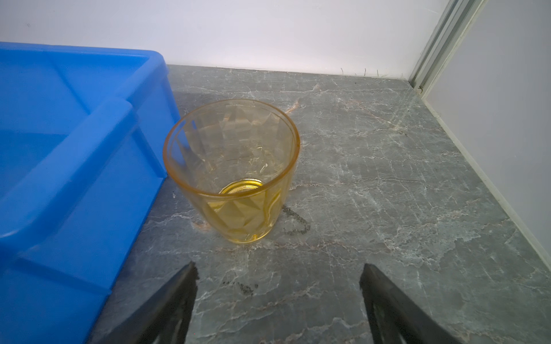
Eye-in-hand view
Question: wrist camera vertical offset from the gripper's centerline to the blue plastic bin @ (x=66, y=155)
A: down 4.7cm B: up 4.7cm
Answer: B: up 4.7cm

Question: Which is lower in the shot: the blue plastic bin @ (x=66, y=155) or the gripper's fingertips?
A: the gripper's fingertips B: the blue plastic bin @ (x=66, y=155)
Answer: A: the gripper's fingertips

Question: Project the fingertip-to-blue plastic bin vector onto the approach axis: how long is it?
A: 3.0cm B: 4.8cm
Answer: A: 3.0cm

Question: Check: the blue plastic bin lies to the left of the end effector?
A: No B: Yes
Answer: B: Yes

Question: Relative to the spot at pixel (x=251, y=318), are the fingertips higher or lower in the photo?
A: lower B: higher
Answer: B: higher

